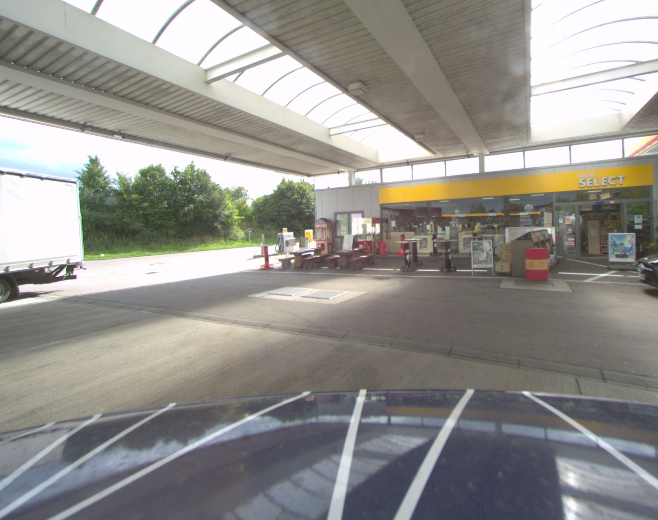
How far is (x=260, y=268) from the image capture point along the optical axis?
53.5 ft

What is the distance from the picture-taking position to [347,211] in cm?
1823

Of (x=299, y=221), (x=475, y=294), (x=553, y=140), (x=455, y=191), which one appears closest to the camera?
(x=475, y=294)

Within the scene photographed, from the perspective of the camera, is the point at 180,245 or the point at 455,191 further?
the point at 180,245

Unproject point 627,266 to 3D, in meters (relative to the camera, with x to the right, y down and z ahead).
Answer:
(9.54, 0.24, 9.20)

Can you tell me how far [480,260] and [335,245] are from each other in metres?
10.2

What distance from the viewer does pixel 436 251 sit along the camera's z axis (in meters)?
15.1

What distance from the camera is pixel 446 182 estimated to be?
14859 mm

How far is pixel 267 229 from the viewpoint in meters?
41.5

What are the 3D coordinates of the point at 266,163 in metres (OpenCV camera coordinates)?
(-3.05, -4.78, 15.80)

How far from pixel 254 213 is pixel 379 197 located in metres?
27.2

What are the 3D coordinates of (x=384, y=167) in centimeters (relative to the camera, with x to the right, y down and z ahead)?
(314, -512, 1706)

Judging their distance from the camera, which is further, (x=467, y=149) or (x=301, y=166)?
(x=301, y=166)

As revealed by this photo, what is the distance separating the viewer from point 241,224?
39857mm

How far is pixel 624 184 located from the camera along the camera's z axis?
1097cm

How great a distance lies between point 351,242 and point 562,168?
10.5m

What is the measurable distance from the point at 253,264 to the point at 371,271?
7952 millimetres

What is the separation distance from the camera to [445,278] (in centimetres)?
1042

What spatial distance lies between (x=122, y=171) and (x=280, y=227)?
1838 centimetres

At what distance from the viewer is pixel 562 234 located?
12.8m

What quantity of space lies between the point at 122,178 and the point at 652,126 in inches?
1357

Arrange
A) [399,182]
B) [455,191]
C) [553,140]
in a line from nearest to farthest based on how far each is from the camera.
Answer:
[553,140] → [455,191] → [399,182]

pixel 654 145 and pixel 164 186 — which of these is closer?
pixel 654 145
